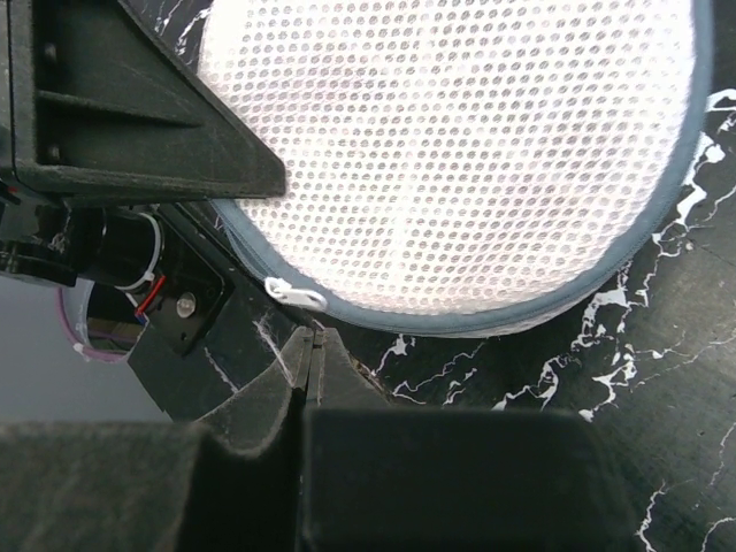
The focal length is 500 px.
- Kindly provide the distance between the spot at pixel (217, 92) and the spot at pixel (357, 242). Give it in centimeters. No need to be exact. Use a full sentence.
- In the real scene, the spot at pixel (217, 92) and the spot at pixel (357, 242) are separated by 7 centimeters, point to point.
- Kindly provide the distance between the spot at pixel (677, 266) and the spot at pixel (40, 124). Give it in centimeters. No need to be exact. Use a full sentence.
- In the real scene, the spot at pixel (677, 266) and the spot at pixel (40, 124) are separated by 25 centimeters, point to point.
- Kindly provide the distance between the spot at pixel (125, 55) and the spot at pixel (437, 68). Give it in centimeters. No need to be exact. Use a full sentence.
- In the real scene, the spot at pixel (125, 55) and the spot at pixel (437, 68) are separated by 10 centimeters, point to point.
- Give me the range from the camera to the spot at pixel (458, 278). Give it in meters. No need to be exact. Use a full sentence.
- The spot at pixel (458, 278) is at a depth of 0.18 meters.
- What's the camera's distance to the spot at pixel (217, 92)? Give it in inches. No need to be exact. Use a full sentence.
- The spot at pixel (217, 92) sits 7 inches from the camera.
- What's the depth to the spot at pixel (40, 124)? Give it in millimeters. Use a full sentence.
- From the lens, the spot at pixel (40, 124) is about 135 millimeters away.
